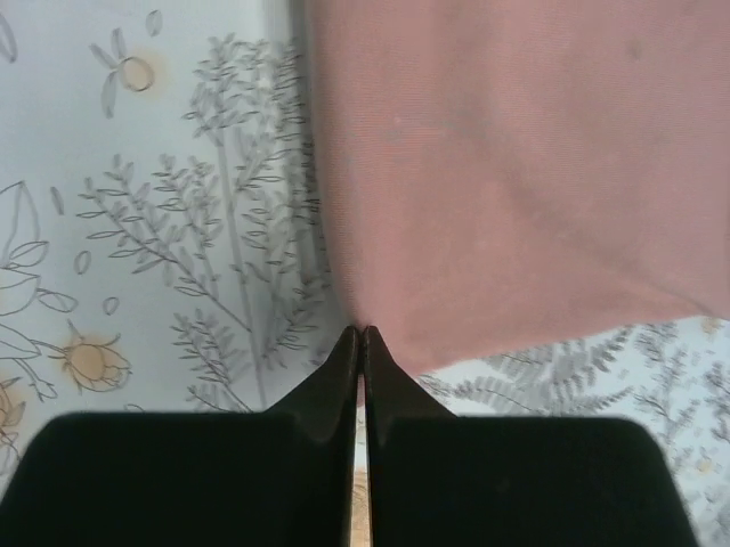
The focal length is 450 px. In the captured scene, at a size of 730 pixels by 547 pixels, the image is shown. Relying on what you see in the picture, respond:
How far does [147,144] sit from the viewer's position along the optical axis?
0.129 m

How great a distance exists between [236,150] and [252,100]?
0.61 inches

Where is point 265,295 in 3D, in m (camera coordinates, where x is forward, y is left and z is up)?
(0.153, 0.034, -0.006)

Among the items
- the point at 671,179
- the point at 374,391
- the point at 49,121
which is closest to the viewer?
the point at 374,391

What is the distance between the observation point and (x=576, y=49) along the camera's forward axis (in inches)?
5.98

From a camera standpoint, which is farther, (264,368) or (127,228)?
(264,368)

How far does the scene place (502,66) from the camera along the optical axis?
147mm

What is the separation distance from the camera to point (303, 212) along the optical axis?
148 millimetres

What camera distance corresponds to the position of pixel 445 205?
15.7cm

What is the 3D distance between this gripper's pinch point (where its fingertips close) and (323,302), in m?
0.020

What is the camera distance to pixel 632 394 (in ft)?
0.730

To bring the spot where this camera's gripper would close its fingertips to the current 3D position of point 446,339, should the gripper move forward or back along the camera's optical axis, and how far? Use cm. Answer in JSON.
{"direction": "forward", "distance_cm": 2.7}

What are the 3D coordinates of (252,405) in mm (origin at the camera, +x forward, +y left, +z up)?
(164, 41, -47)

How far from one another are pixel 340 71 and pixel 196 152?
4.9 cm

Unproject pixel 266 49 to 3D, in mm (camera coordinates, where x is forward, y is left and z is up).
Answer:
(130, 29, 67)

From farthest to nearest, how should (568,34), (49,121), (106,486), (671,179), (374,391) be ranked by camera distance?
1. (671,179)
2. (568,34)
3. (49,121)
4. (374,391)
5. (106,486)

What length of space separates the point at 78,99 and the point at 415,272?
11.5 centimetres

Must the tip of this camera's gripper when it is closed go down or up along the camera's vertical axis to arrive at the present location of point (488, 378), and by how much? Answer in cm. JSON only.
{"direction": "down", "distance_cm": 2.4}

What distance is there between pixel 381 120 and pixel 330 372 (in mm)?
82

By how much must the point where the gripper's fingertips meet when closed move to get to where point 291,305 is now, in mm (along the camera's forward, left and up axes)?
(8, 24, 10)

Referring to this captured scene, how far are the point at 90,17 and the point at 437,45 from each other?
0.320 feet

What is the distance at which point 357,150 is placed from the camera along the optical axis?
142mm

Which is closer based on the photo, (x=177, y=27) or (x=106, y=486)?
(x=106, y=486)

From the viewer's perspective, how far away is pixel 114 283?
0.453 feet

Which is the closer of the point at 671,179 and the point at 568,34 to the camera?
the point at 568,34

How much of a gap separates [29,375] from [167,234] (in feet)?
0.205

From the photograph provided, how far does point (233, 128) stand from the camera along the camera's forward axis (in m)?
0.134
